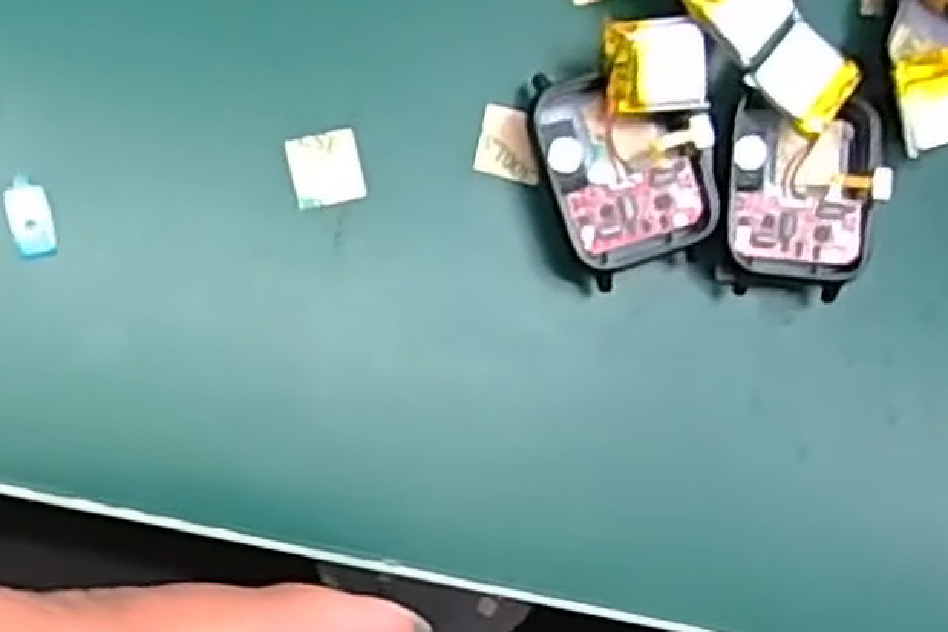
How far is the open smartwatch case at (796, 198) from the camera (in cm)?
26.4
